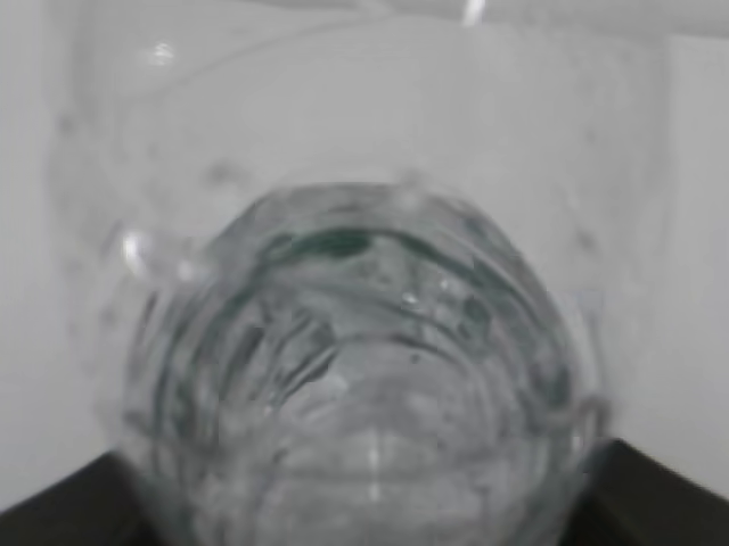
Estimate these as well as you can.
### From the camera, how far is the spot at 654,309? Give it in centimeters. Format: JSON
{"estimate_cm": 19.5}

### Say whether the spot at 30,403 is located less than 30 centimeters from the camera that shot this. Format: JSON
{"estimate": true}

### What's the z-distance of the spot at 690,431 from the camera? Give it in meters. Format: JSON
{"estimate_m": 0.160}

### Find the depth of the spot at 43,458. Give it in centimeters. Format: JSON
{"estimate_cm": 15.1}

